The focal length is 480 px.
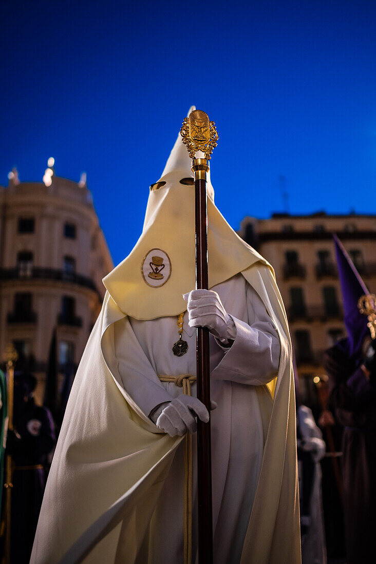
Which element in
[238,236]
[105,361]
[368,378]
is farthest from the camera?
[368,378]

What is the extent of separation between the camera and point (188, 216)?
2881 mm

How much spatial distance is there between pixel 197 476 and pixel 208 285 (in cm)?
101

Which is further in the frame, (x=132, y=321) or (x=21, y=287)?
(x=21, y=287)

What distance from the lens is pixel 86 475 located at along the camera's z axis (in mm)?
2246

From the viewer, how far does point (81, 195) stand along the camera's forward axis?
27.1 metres

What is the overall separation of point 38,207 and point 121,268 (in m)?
24.0

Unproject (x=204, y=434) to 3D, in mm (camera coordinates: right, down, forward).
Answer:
(71, 669, 2113)

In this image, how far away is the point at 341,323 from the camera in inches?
1061

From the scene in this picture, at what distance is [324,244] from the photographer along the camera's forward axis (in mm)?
28203

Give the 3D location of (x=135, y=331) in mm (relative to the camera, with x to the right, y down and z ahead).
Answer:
(-303, 288, 2775)

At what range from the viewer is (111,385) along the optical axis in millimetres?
2492

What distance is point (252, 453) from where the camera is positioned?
2393 millimetres

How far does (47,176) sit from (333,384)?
484 inches

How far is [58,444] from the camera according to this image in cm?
254

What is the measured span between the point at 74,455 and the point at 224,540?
2.66 feet

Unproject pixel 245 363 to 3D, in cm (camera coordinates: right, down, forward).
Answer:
(28, 40, 237)

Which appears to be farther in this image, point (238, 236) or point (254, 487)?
point (238, 236)

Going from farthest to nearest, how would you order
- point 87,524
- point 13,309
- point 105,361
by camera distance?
1. point 13,309
2. point 105,361
3. point 87,524

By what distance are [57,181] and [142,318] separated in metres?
25.0

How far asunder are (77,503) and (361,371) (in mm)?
3227

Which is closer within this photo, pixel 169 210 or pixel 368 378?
pixel 169 210

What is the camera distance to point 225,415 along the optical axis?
2.47 meters
